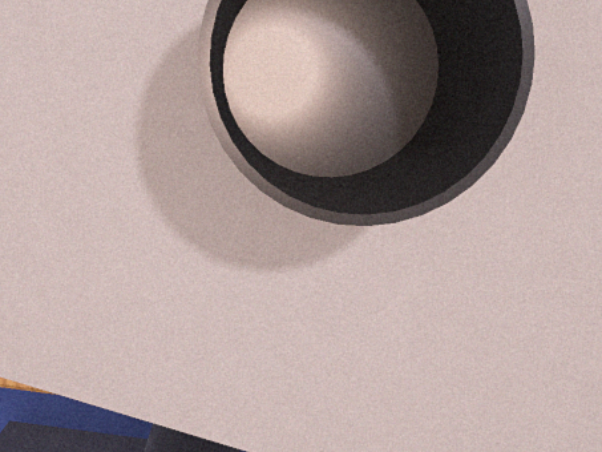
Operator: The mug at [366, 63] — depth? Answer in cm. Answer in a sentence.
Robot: Seen from the camera, the mug at [366, 63] lies at a depth of 34.6 cm.
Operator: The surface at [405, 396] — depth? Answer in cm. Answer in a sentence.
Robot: Seen from the camera, the surface at [405, 396] lies at a depth of 36.9 cm.
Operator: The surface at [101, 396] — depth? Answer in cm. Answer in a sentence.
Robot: Seen from the camera, the surface at [101, 396] lies at a depth of 36.3 cm.
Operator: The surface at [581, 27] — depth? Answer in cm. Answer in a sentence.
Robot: Seen from the camera, the surface at [581, 27] lies at a depth of 35.2 cm.
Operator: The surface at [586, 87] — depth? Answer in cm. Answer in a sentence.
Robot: Seen from the camera, the surface at [586, 87] lies at a depth of 35.5 cm.
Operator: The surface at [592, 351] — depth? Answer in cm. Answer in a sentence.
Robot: Seen from the camera, the surface at [592, 351] lies at a depth of 37.0 cm.
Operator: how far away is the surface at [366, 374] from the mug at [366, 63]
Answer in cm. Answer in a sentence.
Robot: Taking depth into account, the mug at [366, 63] and the surface at [366, 374] are 11.9 cm apart.
